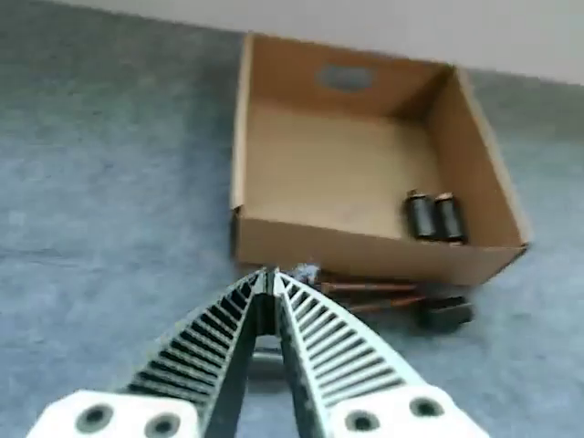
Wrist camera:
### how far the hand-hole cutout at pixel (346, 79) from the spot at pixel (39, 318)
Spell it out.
thirteen inches

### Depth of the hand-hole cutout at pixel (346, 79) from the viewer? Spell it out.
sixteen inches

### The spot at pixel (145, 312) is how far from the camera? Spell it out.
ten inches

